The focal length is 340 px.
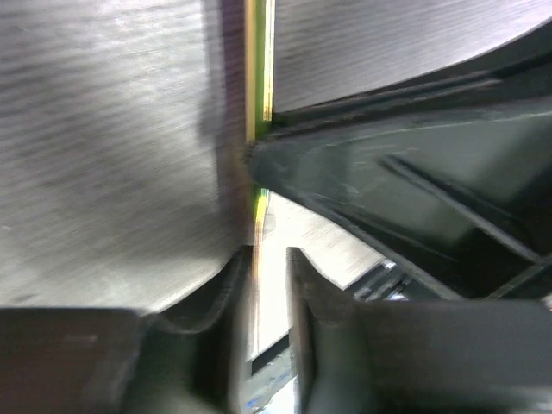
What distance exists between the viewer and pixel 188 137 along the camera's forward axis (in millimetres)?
95

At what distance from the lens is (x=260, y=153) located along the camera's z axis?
88 millimetres

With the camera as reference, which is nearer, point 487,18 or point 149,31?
point 149,31

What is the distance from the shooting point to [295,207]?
15.9 centimetres

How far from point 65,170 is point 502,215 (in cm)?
11.0

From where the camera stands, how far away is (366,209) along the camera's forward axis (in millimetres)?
94

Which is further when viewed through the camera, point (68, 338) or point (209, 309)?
point (209, 309)

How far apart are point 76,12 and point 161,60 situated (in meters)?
0.019

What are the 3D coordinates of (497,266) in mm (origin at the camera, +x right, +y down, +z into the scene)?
(60, 15, 91)

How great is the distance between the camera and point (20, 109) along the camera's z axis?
65 millimetres

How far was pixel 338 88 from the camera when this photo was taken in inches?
4.96

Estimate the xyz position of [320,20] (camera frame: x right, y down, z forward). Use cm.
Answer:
(1.3, -5.6, 10.0)

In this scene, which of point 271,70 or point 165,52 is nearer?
point 165,52

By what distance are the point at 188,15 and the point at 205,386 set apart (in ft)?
0.248

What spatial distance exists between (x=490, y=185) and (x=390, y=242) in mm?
29

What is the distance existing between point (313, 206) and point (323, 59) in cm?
5.2

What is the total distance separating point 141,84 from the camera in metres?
0.077

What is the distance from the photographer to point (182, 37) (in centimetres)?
7.7

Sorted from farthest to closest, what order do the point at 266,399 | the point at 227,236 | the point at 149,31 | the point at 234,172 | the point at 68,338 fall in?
the point at 266,399
the point at 227,236
the point at 234,172
the point at 149,31
the point at 68,338

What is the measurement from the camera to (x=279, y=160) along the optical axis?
3.47 inches

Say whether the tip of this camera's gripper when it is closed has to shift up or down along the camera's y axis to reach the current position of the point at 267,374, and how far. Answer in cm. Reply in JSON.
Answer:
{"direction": "down", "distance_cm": 13.7}

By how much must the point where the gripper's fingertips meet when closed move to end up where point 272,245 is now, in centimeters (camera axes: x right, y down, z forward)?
(0.1, 0.0, 1.8)

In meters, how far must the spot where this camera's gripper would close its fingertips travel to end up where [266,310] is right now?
0.081

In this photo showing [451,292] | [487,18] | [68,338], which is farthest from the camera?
[487,18]

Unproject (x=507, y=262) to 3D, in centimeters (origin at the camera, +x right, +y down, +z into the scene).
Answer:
(6.1, 1.4, 8.8)

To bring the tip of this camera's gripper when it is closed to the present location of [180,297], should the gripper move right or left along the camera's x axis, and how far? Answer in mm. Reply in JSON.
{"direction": "left", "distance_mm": 37}
